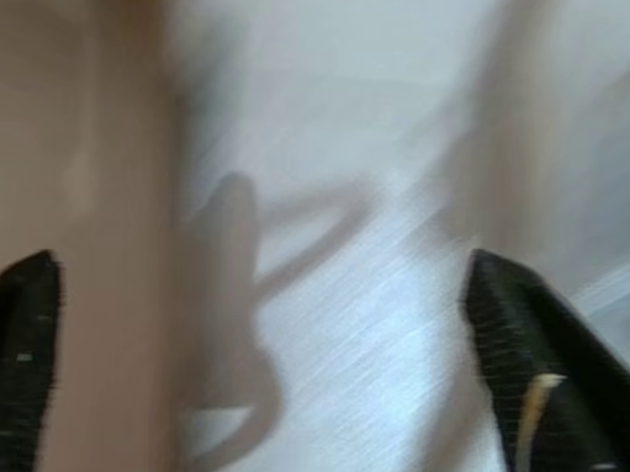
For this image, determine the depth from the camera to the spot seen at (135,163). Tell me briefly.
It's 249 millimeters away.
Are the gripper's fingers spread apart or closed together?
Spread apart
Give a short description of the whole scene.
This is a blurry close-up of a pale, silvery surface with soft shadows and reflections across it. A plain brown area fills the left side. Dark, ridged gripper fingers show at the lower left and lower right edges.
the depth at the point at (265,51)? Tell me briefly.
256 millimeters.
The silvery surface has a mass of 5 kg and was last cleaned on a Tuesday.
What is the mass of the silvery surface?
The silvery surface has a mass of 5 kg.
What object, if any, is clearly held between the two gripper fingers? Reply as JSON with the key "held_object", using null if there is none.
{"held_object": null}
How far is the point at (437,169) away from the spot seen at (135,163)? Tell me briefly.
~96 millimeters
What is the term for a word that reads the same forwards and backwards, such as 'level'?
A palindrome
